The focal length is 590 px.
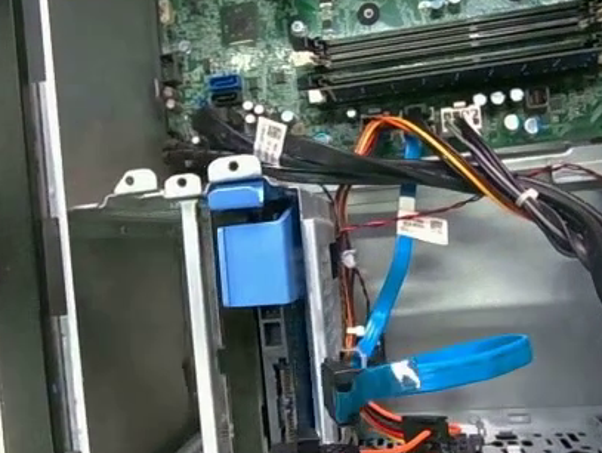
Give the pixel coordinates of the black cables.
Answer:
(397,163)

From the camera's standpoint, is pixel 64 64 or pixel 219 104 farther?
pixel 219 104

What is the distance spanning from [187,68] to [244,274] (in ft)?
0.626

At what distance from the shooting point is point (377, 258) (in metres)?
0.335

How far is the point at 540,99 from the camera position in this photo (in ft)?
0.985

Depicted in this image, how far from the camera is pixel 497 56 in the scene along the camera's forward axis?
0.301m

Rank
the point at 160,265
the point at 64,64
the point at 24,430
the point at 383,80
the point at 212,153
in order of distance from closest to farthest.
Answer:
the point at 24,430 < the point at 64,64 < the point at 212,153 < the point at 383,80 < the point at 160,265

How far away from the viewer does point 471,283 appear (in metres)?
0.328

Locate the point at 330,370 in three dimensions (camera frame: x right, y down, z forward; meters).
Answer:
(0.009, 0.045, 0.181)

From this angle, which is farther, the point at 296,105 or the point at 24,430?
the point at 296,105

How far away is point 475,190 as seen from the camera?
0.262m

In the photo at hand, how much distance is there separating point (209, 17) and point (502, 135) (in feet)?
0.571

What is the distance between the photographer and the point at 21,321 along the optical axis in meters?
0.181

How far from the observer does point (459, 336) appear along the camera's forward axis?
32.8cm

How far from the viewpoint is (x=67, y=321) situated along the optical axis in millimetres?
185

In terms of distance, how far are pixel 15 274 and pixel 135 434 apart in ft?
0.344

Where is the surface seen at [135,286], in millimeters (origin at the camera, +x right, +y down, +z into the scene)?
(-81, 29, 283)

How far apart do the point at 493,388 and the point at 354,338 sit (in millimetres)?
110
